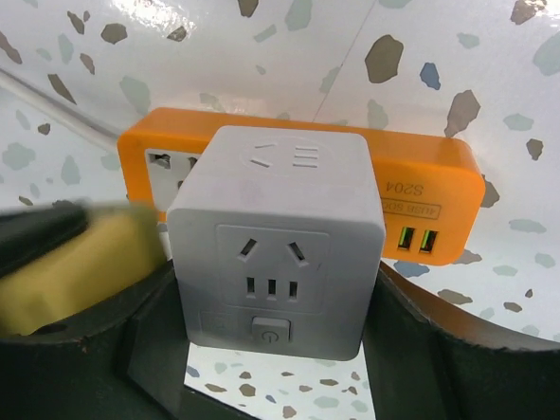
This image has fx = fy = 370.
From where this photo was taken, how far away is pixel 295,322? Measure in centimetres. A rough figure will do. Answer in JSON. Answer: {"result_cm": 11}
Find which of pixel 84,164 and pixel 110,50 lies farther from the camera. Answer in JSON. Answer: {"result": "pixel 84,164"}
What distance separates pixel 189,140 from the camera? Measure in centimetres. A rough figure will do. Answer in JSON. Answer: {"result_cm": 16}
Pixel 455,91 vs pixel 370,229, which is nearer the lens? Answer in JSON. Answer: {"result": "pixel 370,229"}
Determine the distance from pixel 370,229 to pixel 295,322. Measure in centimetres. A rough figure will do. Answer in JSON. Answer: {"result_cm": 4}
